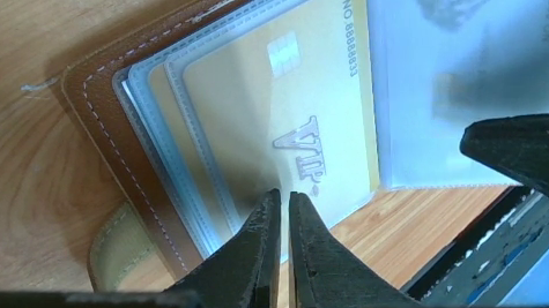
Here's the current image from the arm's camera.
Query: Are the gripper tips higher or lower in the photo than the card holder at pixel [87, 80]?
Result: Lower
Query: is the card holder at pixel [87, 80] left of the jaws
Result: Yes
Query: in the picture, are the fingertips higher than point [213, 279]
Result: Yes
